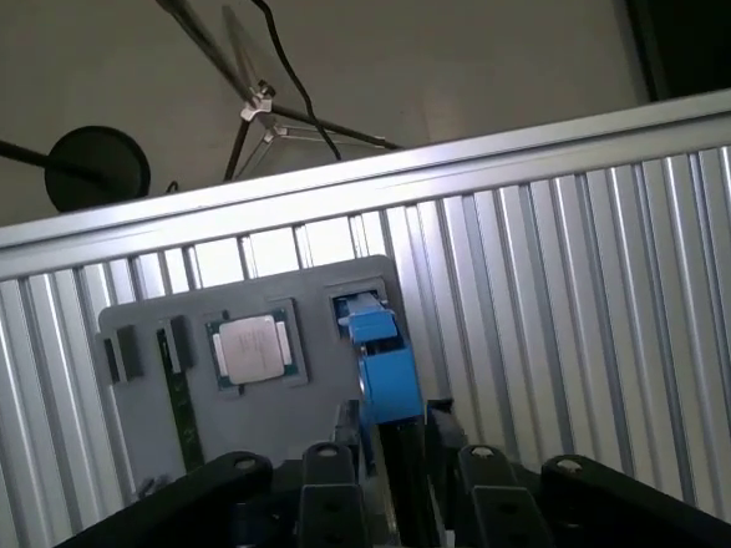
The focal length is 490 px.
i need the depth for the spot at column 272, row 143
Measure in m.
Roughly 1.030 metres from the viewpoint.
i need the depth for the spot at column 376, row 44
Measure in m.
Roughly 1.150 metres from the viewpoint.
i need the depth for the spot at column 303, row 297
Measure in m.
Roughly 0.335 metres from the viewpoint.
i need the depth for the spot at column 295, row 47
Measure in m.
Roughly 1.148 metres from the viewpoint.
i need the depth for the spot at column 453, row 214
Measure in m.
Roughly 0.342 metres from the viewpoint.
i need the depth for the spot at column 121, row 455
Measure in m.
Roughly 0.348 metres from the viewpoint.
